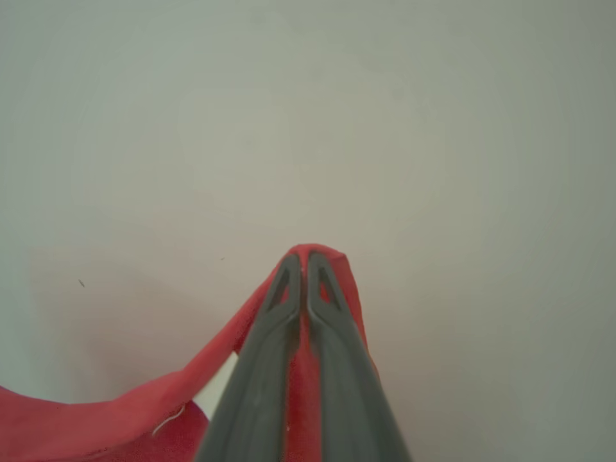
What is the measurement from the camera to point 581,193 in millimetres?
203

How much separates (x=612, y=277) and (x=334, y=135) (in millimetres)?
237

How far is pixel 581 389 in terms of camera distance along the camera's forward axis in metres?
0.228

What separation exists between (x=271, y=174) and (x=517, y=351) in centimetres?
26.6

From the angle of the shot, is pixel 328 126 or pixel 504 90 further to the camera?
pixel 328 126

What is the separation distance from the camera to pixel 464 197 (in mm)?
234

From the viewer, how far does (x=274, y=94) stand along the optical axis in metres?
0.297

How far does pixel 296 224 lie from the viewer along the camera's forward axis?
0.316 m

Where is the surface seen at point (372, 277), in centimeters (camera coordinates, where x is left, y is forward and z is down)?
(-5.8, 28.0, 4.2)

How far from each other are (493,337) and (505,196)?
113mm

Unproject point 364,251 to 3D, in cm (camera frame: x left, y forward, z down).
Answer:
(-5.1, 27.9, 1.9)

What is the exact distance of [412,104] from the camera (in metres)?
0.257

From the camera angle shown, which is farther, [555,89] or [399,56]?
[399,56]

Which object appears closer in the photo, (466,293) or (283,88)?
(466,293)

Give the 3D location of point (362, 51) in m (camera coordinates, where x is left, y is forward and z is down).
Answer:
(-0.045, 0.267, -0.148)

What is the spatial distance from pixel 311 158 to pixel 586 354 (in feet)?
0.907

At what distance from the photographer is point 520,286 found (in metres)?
0.223

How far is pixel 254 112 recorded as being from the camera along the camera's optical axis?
1.009 feet

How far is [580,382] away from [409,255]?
0.556ft

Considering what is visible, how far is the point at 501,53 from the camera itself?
0.230 m

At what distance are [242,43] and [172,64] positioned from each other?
7.7 cm
